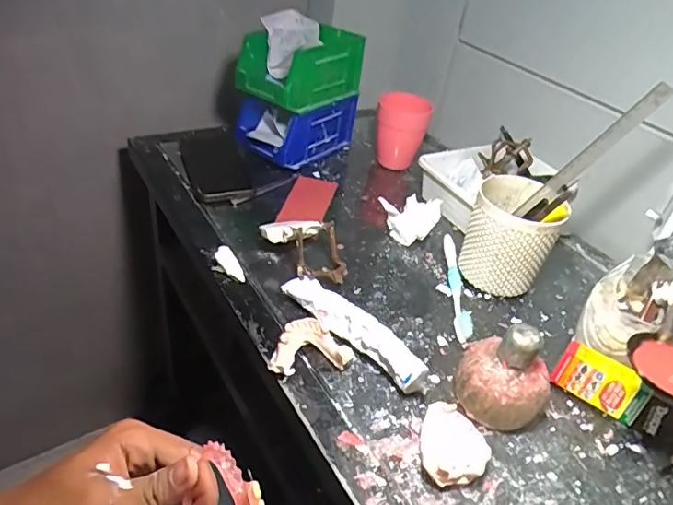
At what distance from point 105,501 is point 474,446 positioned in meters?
0.269

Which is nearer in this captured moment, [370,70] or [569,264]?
[569,264]

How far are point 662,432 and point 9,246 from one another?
2.961ft

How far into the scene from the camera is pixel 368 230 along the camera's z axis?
0.649 metres

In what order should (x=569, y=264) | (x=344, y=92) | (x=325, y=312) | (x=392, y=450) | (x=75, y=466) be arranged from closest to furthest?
(x=75, y=466), (x=392, y=450), (x=325, y=312), (x=569, y=264), (x=344, y=92)

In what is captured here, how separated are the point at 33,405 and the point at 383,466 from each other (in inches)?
35.51

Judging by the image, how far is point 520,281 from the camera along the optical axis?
56.5 cm

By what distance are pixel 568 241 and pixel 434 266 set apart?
0.690ft

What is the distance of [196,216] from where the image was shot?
645 mm

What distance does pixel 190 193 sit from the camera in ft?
2.173

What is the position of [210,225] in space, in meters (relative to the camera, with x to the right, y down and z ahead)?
(-0.154, -0.033, 0.628)

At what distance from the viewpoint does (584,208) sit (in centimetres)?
70.1

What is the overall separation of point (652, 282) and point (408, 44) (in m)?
0.591

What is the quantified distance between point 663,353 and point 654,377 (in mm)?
35

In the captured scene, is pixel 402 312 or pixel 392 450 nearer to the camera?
pixel 392 450

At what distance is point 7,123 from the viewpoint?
74.8cm

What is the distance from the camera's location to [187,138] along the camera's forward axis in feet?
2.351

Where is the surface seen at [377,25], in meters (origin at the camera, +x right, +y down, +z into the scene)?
(0.072, -0.394, 0.889)

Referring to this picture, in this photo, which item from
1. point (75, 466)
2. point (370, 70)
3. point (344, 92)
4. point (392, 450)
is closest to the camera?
point (75, 466)

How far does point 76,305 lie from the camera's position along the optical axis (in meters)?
0.967

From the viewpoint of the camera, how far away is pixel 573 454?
1.426ft

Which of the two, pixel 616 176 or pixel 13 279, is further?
pixel 13 279

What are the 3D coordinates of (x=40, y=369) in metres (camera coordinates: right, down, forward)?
(-0.573, 0.227, 0.991)
